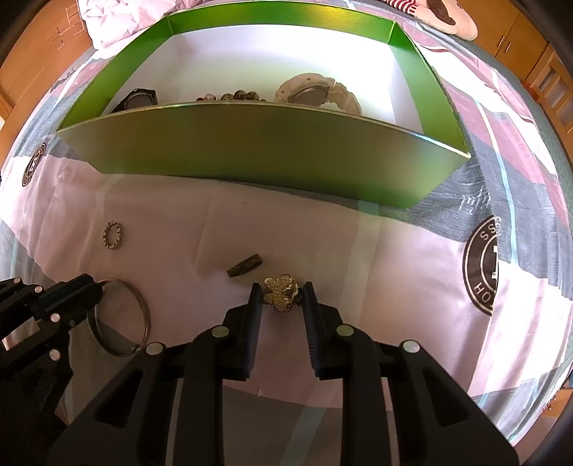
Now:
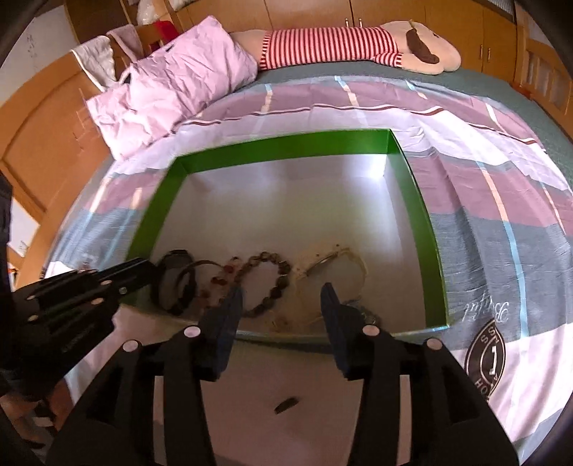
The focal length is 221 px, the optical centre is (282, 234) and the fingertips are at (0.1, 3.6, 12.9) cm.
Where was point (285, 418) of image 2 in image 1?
[245, 283]
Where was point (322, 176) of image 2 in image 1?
[321, 51]
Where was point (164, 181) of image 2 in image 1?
[142, 35]
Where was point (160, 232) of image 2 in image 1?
[127, 80]
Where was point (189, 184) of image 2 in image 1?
[173, 43]
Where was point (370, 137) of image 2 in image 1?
[373, 22]
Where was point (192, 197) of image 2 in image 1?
[173, 56]
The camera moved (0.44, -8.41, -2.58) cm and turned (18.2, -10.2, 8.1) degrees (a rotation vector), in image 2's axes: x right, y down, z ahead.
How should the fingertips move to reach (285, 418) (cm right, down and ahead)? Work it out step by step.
Match in image 1: (245, 283)
Lens distortion: too large to triangulate
Depth ≈ 14.0 cm
Right of the camera ≈ 0.3 cm
Down from the camera ≈ 15.7 cm
Offset = (right, down, depth) - fingertips = (0.3, 15.7, 14.0) - (0.1, 3.6, 12.9) = (0.2, 12.1, 1.1) cm
Between the fingers? no
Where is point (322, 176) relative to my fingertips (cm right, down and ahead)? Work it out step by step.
Match in image 1: (321, 51)
Lens distortion: too large to triangulate
Depth ≈ 27.0 cm
Right of the camera ≈ 5.1 cm
Down from the camera ≈ -7.3 cm
Offset = (right, down, depth) - fingertips = (5.1, -7.3, 27.0) - (0.1, 3.6, 12.9) = (5.0, -10.9, 14.1) cm
Between the fingers? no
